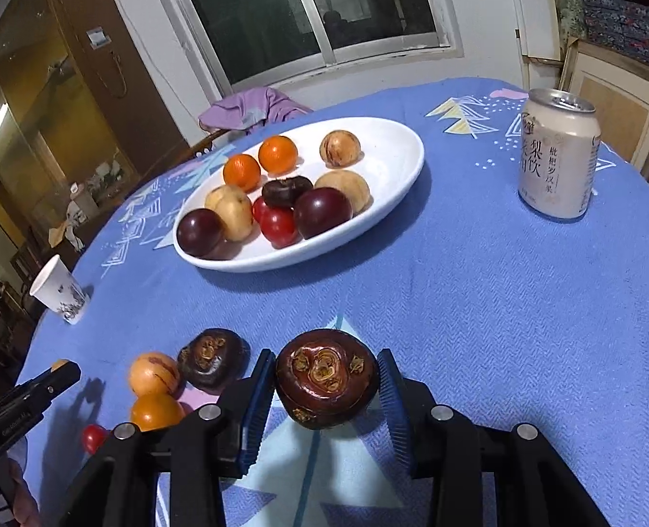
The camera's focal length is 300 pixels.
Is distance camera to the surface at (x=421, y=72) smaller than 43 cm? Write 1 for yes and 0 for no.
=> 0
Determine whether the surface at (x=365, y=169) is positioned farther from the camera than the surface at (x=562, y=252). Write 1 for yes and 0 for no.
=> 1
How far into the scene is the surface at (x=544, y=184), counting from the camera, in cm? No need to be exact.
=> 16 cm
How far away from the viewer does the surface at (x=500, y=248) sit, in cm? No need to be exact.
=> 18 cm
